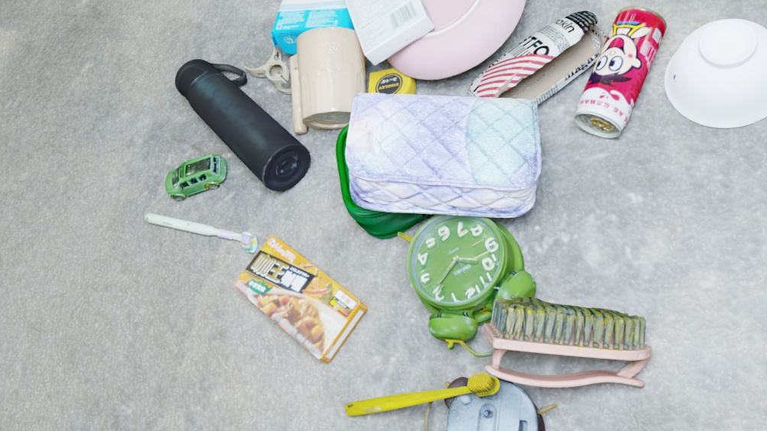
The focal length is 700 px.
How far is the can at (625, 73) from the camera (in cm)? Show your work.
Edge pixels: (645, 9), (593, 135)
True span across the line of sight: about 14.2 cm
Apparent span = sqrt((645 - 593)^2 + (135 - 9)^2) = 136 px
Distance = focal length * true span / apparent span = 700 * 14.2 / 136 = 73.1 cm
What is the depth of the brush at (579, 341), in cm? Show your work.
Edge pixels: (483, 331), (650, 358)
True span across the line of sight: about 14.9 cm
Apparent span = sqrt((650 - 483)^2 + (358 - 331)^2) = 169 px
Distance = focal length * true span / apparent span = 700 * 14.9 / 169 = 61.7 cm
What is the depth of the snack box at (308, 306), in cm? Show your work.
Edge pixels: (250, 262), (348, 336)
True span across the line of sight: about 13.8 cm
Apparent span = sqrt((348 - 250)^2 + (336 - 262)^2) = 123 px
Distance = focal length * true span / apparent span = 700 * 13.8 / 123 = 78.5 cm
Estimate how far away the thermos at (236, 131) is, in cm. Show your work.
Edge pixels: (192, 60), (298, 182)
True span across the line of sight: about 21.2 cm
Apparent span = sqrt((298 - 192)^2 + (182 - 60)^2) = 162 px
Distance = focal length * true span / apparent span = 700 * 21.2 / 162 = 91.6 cm
